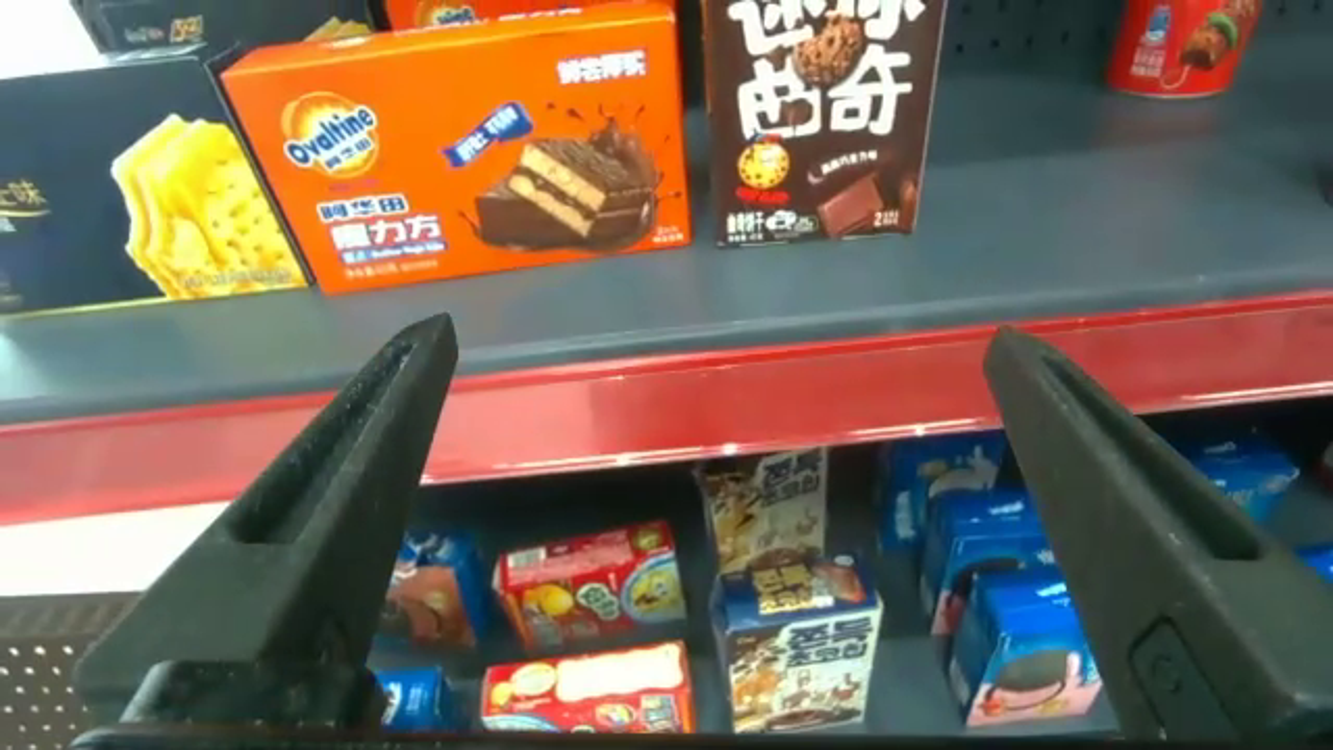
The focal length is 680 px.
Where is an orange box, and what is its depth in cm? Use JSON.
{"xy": [469, 146], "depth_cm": 27.8}
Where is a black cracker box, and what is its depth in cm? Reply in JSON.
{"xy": [821, 63], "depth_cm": 26.5}
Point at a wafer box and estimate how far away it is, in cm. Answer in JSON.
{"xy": [136, 211], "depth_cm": 30.0}
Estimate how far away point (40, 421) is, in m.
0.268
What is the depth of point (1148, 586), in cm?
8.1
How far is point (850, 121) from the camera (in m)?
0.279
